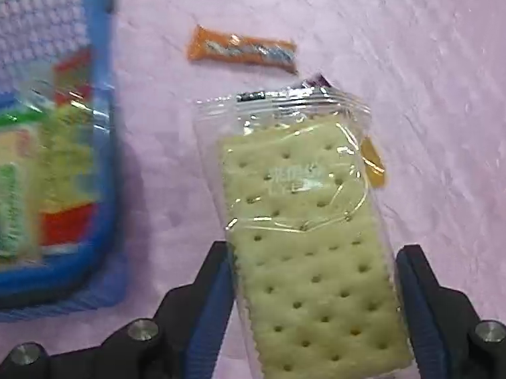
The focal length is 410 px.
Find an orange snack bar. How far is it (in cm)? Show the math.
Position in the image: (241, 49)
Edge pixels: (188, 42), (296, 56)
Span in the image = √((296 - 188)² + (56 - 42)²) = 109 px
Physical span ≈ 10.9 cm
Distance from the camera = focal length × physical span / span in the image = 410 × 10.9 / 109 = 41.0 cm
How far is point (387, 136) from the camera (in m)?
0.383
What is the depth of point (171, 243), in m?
0.282
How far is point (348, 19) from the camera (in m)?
0.476
